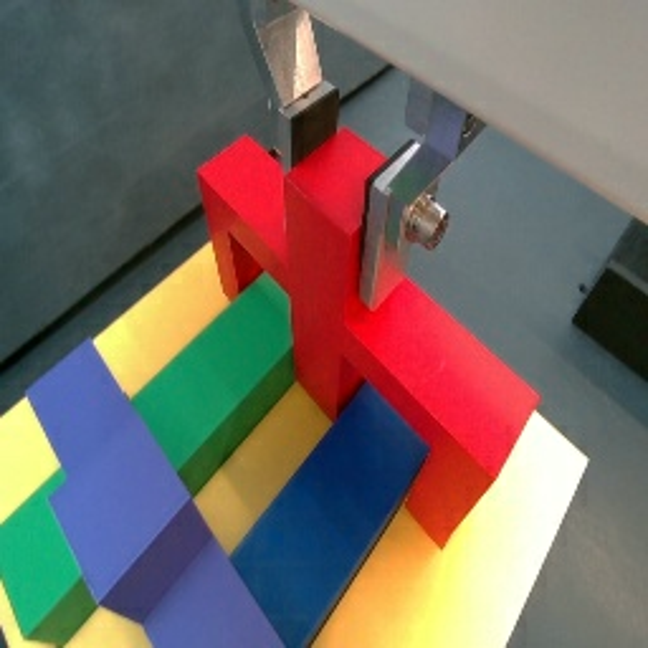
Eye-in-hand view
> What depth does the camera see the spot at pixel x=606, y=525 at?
23.7cm
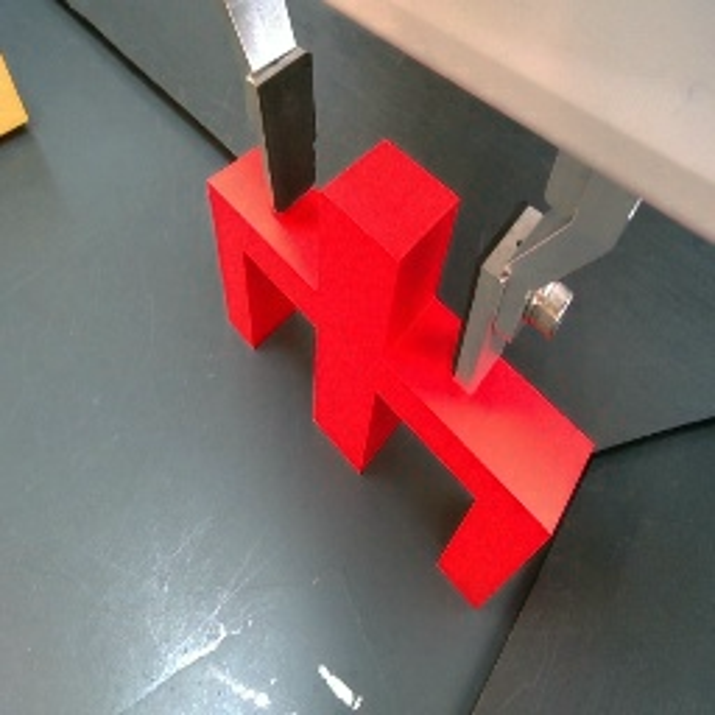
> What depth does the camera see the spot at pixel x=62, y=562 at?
16.9cm
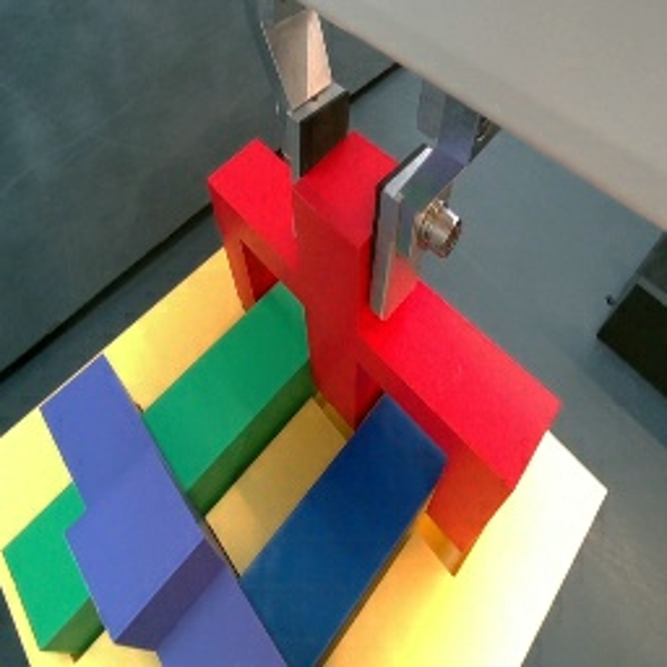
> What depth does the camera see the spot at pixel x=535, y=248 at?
33.6cm
